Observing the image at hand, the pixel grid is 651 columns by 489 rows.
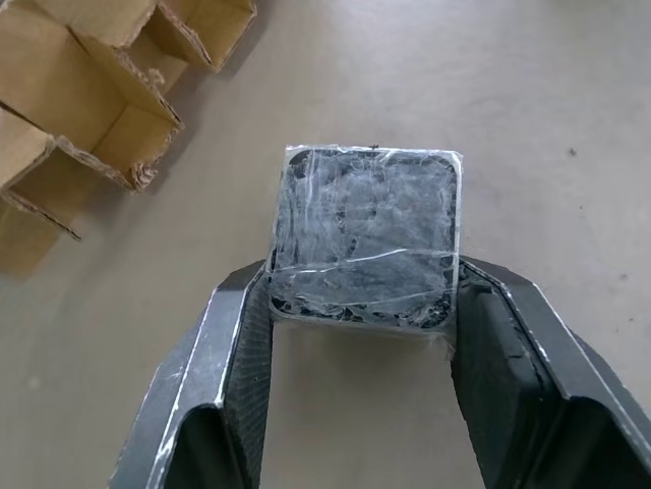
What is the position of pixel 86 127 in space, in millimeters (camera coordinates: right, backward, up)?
(-71, -120, 34)

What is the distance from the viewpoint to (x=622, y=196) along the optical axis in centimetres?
10.6

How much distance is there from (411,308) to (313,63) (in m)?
0.094

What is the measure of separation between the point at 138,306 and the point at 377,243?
74mm

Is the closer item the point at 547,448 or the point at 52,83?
the point at 547,448

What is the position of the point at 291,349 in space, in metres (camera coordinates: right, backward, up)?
(-0.007, -0.099, -0.026)

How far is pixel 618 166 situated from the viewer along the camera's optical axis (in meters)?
0.109

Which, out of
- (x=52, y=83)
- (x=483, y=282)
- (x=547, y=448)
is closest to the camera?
(x=547, y=448)

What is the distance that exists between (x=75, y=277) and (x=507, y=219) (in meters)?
0.129

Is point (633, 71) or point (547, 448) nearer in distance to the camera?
point (547, 448)

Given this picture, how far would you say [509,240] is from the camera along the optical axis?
0.104 meters

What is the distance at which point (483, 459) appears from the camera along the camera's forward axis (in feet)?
0.227

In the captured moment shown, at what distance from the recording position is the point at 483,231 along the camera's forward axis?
0.105m

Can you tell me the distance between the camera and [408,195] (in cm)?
9.3

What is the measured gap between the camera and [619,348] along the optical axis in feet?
0.306

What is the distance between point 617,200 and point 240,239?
0.103 meters

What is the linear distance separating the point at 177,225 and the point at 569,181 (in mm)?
114

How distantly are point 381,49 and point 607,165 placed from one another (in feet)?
0.253

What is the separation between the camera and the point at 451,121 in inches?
4.76

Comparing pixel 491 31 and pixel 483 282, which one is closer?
pixel 483 282

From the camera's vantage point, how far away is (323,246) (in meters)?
0.092

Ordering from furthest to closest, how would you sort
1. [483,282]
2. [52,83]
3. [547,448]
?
[52,83] > [483,282] > [547,448]

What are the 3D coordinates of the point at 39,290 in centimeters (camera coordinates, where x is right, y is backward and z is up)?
(-8.9, -12.6, -1.5)
